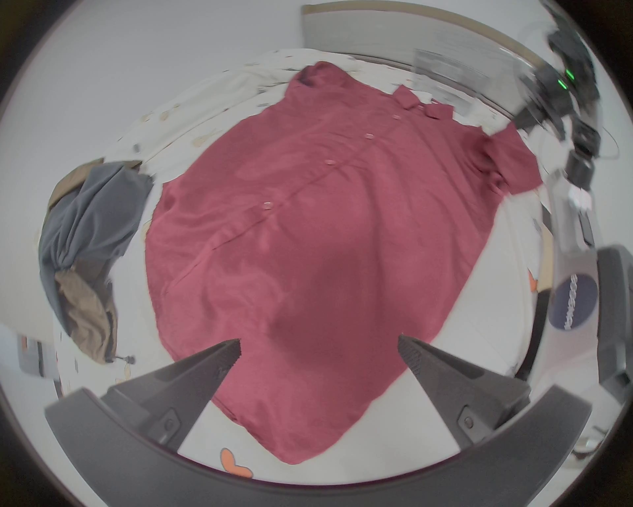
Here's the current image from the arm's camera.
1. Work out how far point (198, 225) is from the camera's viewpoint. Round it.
~19 cm.
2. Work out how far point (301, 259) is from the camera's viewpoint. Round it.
~16 cm.
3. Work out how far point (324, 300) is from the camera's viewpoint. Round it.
~15 cm.
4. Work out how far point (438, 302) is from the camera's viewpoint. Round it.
~14 cm.
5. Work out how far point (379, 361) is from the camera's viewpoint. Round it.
~12 cm.
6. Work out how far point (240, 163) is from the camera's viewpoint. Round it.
~23 cm.
